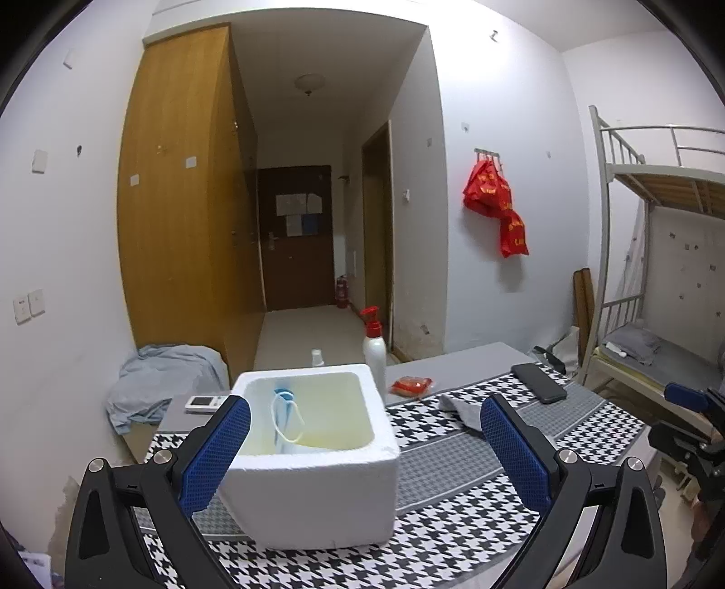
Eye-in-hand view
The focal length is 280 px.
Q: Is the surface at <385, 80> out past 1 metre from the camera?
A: yep
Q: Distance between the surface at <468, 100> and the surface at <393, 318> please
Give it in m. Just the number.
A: 1.8
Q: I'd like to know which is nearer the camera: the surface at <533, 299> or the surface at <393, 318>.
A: surface at <533, 299>
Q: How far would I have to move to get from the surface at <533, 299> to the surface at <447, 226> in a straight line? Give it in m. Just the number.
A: 0.9
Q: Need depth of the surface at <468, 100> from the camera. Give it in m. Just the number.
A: 1.3
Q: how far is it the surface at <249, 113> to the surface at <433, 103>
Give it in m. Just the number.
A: 2.2
